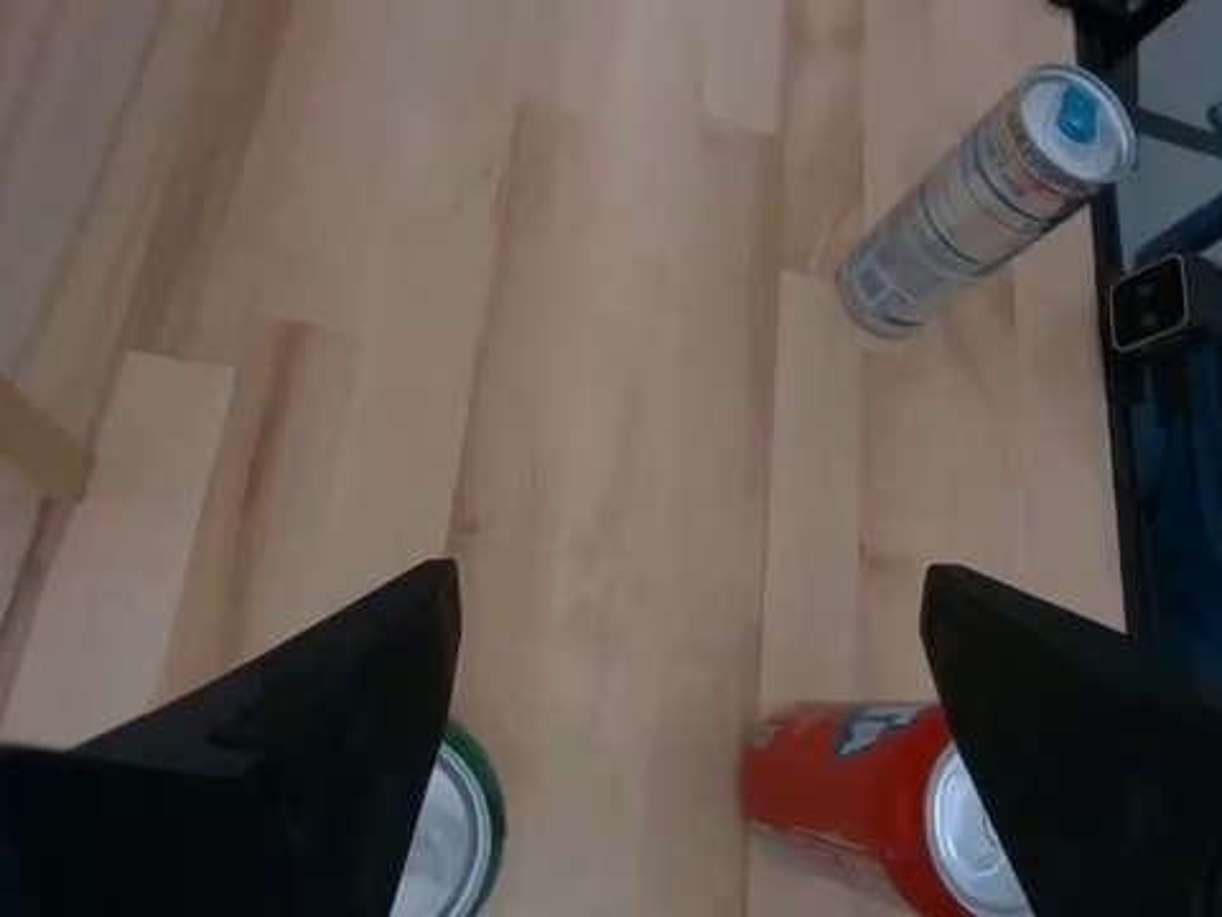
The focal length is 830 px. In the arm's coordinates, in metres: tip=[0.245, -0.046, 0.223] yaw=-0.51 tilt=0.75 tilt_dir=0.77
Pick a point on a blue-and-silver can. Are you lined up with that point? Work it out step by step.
Blue-and-silver can: pixel (1047, 149)
Spot straight below the gripper: (510, 724)
Error right in the image ≈ 0.167 m
Error up in the image ≈ 0.191 m
Image right, in the arm's axes = (cos(yaw), sin(yaw)) = (cos(-0.51), sin(-0.51)) = (0.873, -0.488)
Image up, in the arm's axes = (-sin(yaw), cos(yaw)) = (0.488, 0.873)
Move = error right * image right + error up * image up = 0.167 * (0.873, -0.488) + 0.191 * (0.488, 0.873) = (0.239, 0.085) m
Target = tip + move = (0.245, -0.046) + (0.239, 0.085) = (0.484, 0.039) m
Distance to move = sqrt(0.239^2 + 0.085^2) = 0.254 m
Lined up (within 0.02 m)? 0.254 >= 0.02, so no
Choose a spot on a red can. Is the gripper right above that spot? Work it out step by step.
Red can: pixel (861, 793)
Spot straight below the gripper: (510, 724)
Error right in the image ≈ 0.098 m
Error up in the image ≈ -0.025 m
Image right, in the arm's axes = (cos(yaw), sin(yaw)) = (cos(-0.51), sin(-0.51)) = (0.873, -0.488)
Image up, in the arm's axes = (-sin(yaw), cos(yaw)) = (0.488, 0.873)
Move = error right * image right + error up * image up = 0.098 * (0.873, -0.488) + (-0.025) * (0.488, 0.873) = (0.073, -0.070) m
Target = tip + move = (0.245, -0.046) + (0.073, -0.070) = (0.318, -0.116) m
Distance to move = sqrt(0.073^2 + (-0.070)^2) = 0.101 m
Lined up (within 0.02 m)? 0.101 >= 0.02, so no
